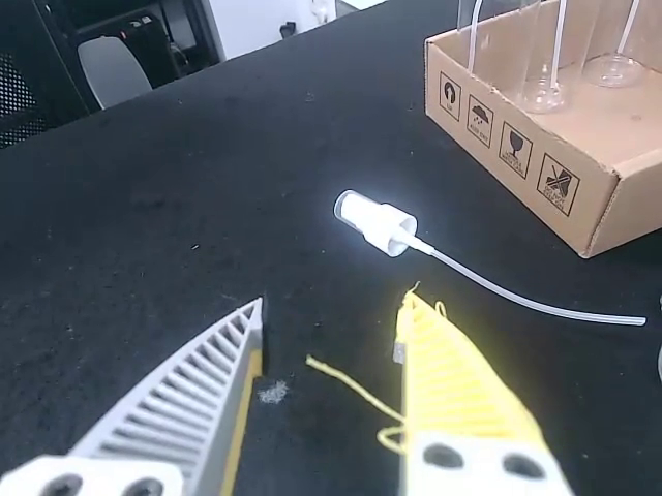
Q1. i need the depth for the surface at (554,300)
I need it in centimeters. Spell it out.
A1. Twenty-two centimetres.

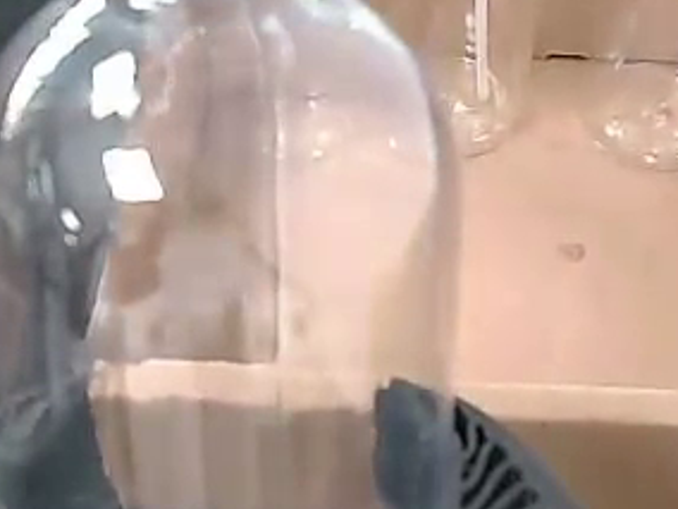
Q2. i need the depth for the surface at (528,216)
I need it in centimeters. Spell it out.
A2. Twenty-six centimetres.

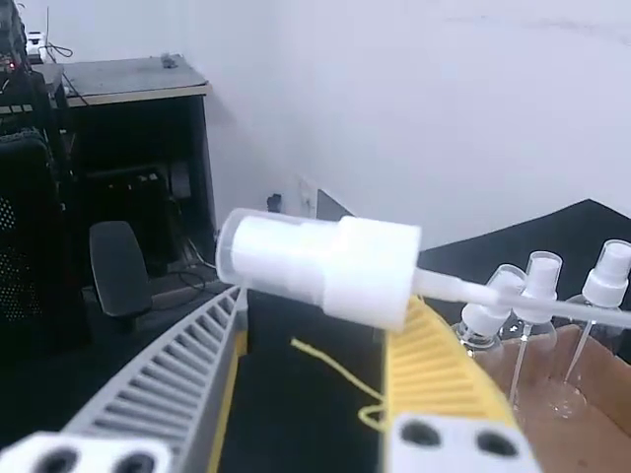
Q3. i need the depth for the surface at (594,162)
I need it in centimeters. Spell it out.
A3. Sixty-one centimetres.

